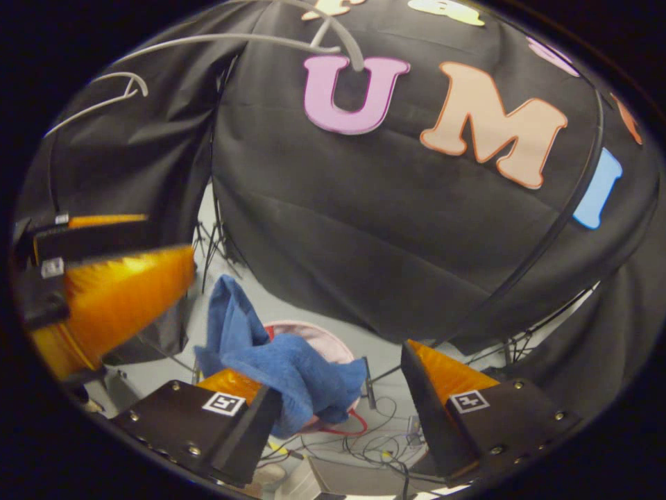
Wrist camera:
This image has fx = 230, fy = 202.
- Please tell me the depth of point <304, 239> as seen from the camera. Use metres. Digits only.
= 0.786
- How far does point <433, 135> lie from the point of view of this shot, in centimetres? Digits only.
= 42.8
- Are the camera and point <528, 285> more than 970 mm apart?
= No.
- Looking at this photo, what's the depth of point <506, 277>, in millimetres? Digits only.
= 544
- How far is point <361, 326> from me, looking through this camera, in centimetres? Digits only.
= 104.5
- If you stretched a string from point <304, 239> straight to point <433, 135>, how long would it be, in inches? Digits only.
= 22.2
